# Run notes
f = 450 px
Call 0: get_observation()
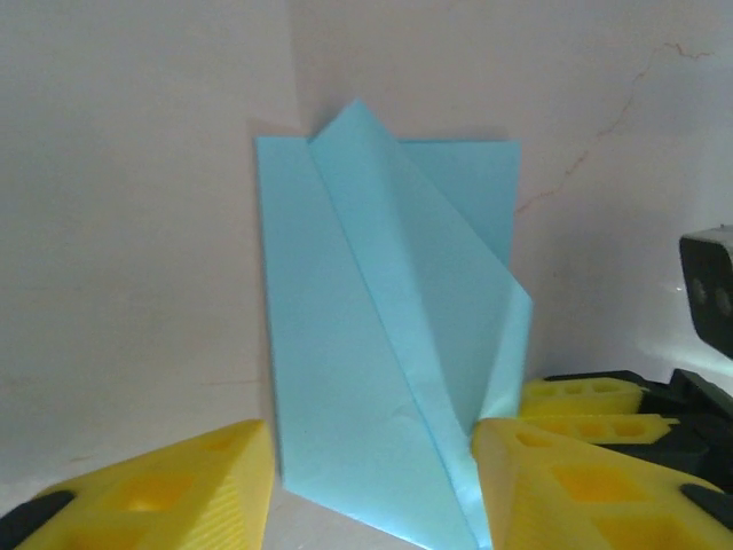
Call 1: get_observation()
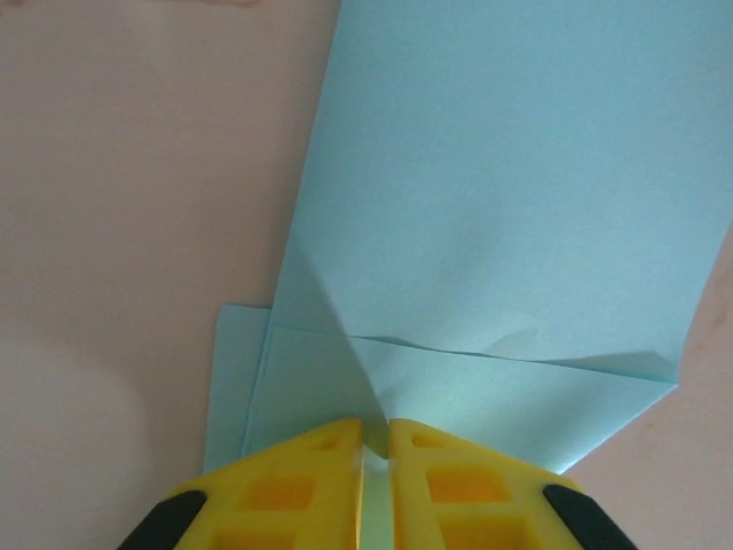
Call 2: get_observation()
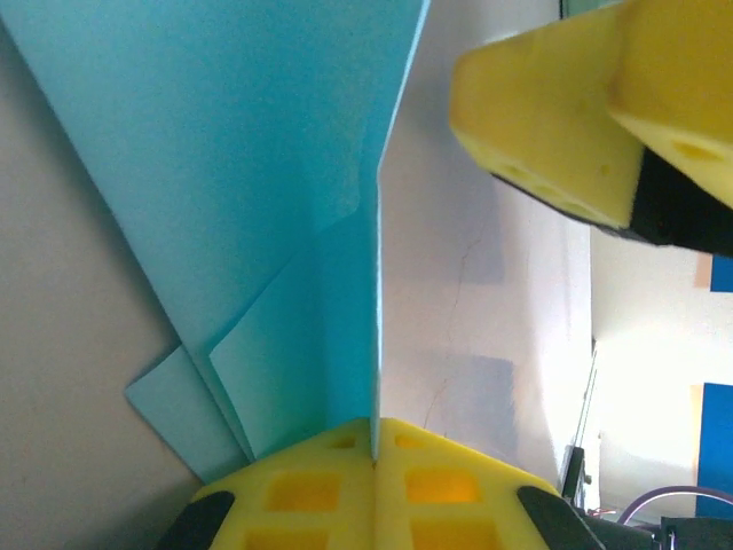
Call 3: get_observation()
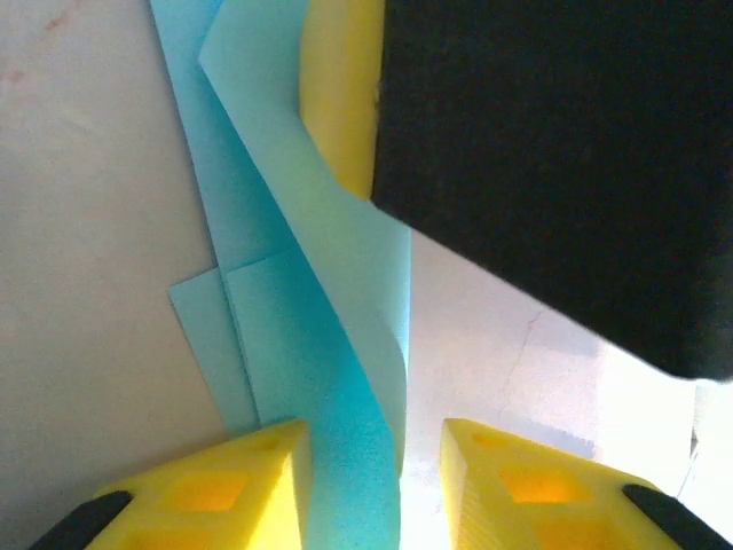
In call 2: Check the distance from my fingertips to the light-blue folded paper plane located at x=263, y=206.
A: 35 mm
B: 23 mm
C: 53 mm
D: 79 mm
C
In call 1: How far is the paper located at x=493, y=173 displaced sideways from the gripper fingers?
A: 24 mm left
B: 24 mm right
B
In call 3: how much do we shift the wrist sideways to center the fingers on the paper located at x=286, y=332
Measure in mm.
18 mm left
